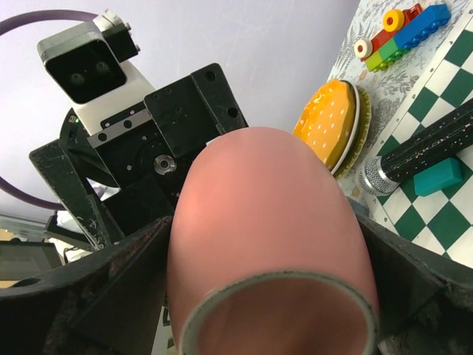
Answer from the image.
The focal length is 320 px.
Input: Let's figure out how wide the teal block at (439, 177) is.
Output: approx. 2.6 centimeters
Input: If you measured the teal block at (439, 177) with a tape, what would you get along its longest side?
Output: approx. 5.0 centimeters
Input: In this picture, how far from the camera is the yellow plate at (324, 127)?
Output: approx. 55.2 centimeters
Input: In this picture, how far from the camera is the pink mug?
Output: approx. 8.5 centimeters
